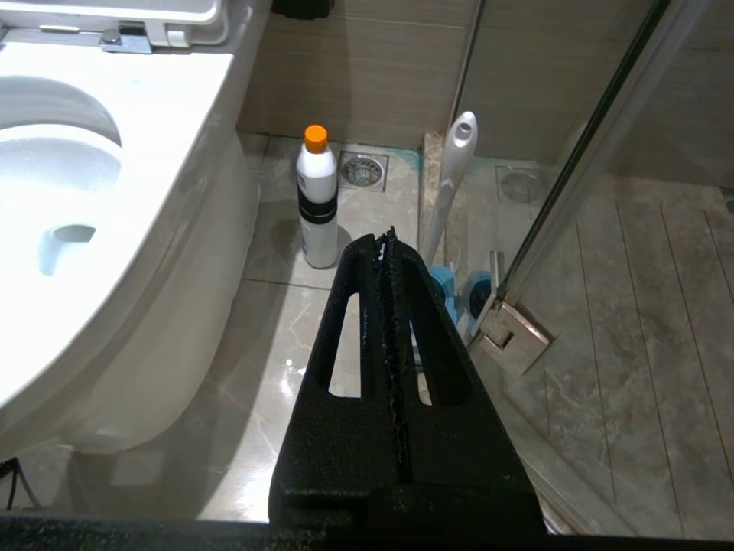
Of the cleaner at x=317, y=201 and the spot at pixel x=667, y=65, the more remote from the camera is the cleaner at x=317, y=201.
The real-world distance between the cleaner at x=317, y=201 and the spot at pixel x=180, y=38 is approximately 0.294 metres.
The spot at pixel x=527, y=266 and the spot at pixel x=652, y=125 differ in depth, and the closer of them is the spot at pixel x=652, y=125.
The spot at pixel x=180, y=38 has a depth from the camera of 0.527 metres.
The distance from the camera to the spot at pixel x=56, y=353 comes out to 0.349 metres.
Measured point to point, the spot at pixel x=667, y=65 and the spot at pixel x=224, y=484 are 0.689 metres apart.
The distance from the camera to the spot at pixel x=224, y=484 comes out to 0.691 metres.
